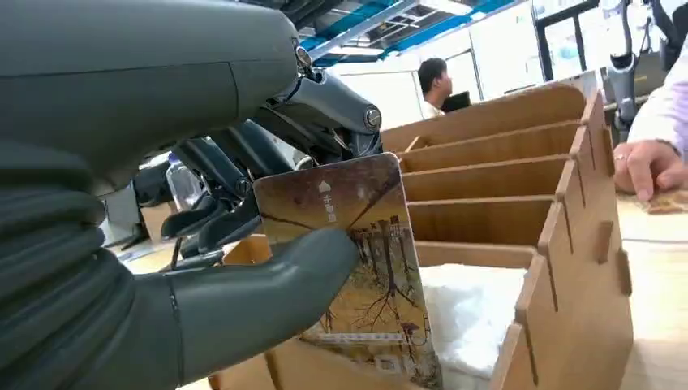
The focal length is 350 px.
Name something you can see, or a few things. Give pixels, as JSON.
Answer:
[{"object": "card", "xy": [365, 269]}]

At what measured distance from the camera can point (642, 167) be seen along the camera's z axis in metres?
0.407
